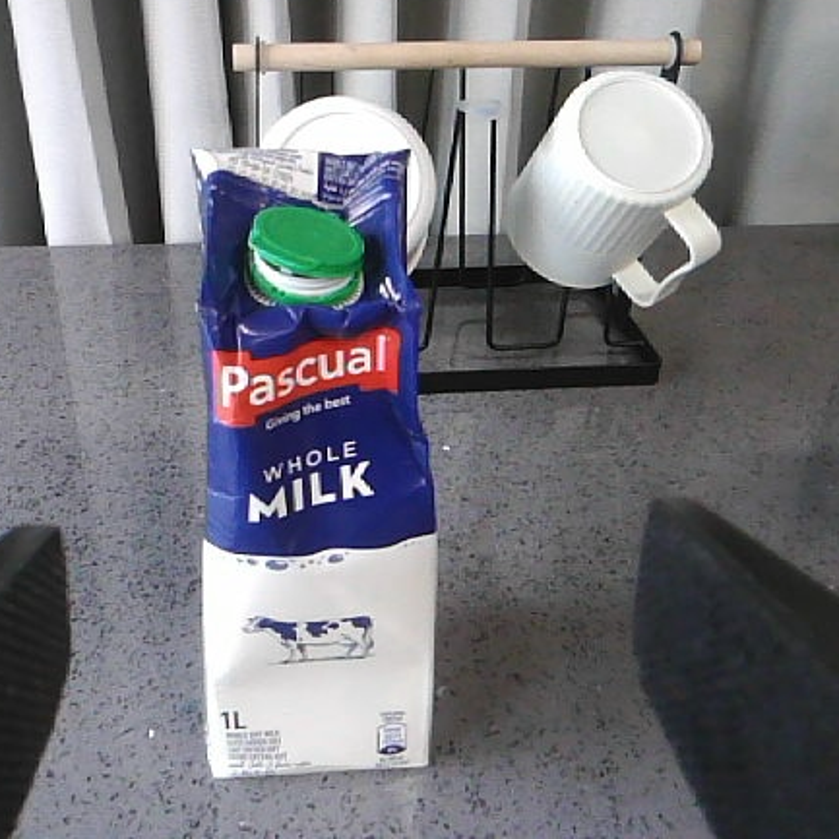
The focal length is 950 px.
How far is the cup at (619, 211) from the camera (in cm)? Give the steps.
Actual size ≈ 11.2 cm
Edges: (572, 286), (690, 99)
Size in pixels = sqrt((690 - 572)^2 + (286 - 99)^2) = 221 px
Depth = focal length * actual size / size in pixels = 950 * 11.2 / 221 = 48.1 cm
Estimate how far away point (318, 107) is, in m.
0.43
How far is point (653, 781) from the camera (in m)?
0.32
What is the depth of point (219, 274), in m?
0.24
